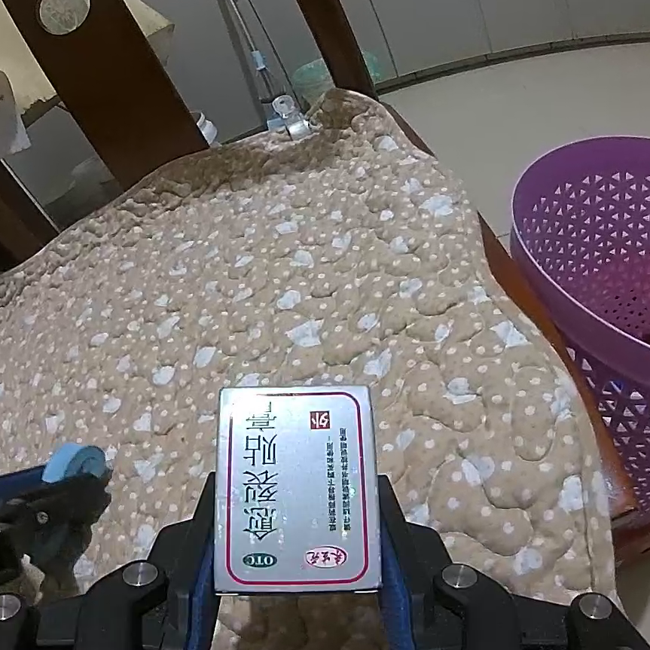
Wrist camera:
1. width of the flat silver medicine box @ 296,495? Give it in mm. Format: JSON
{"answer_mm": 34}
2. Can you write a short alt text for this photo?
A gripper holds a small medicine box over a chair with a quilted, patterned cover.
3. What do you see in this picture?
A black and blue gripper is holding a silvery-white box with Chinese writing above a wooden chair covered in beige quilted fabric, with a purple perforated plastic basket on the tiled floor to the right.
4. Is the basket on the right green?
No, it's purple.
